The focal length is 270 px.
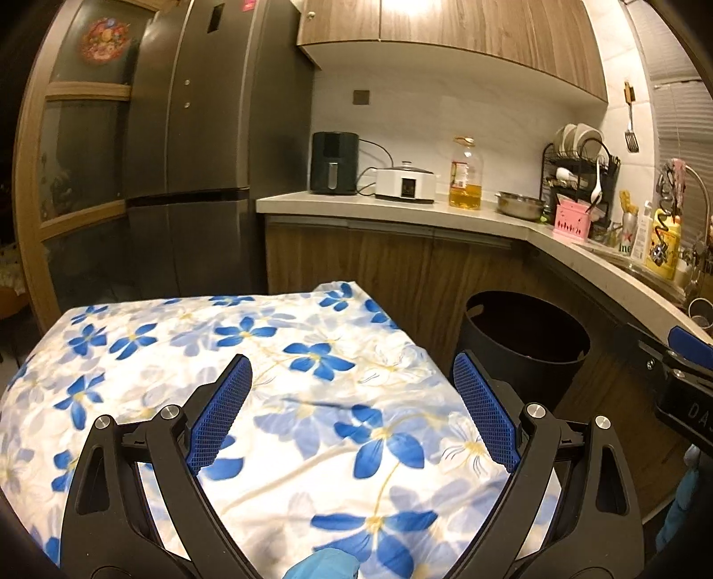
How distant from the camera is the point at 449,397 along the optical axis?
300 millimetres

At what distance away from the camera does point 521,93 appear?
1003 mm

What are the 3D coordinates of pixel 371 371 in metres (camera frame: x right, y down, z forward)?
(0.024, 0.118, 0.351)

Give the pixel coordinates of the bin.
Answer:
(526, 352)

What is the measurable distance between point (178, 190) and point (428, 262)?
0.959 meters

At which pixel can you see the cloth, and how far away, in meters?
[276,356], 0.353 meters

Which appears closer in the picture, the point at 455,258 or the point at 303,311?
the point at 303,311

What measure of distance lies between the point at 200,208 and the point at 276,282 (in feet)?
1.364

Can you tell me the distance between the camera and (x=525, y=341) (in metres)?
0.438

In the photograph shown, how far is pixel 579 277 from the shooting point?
49.2 cm

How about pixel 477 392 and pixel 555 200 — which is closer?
pixel 477 392

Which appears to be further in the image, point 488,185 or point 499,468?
point 488,185

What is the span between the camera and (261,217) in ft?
3.182

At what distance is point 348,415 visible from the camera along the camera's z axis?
27.3 cm

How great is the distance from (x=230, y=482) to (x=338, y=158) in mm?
1202

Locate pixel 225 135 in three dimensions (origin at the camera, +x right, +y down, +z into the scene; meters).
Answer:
(-0.422, -0.486, 0.724)

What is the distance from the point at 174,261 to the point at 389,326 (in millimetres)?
942

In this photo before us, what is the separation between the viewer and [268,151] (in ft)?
3.041

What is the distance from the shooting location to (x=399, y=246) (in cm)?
90.7
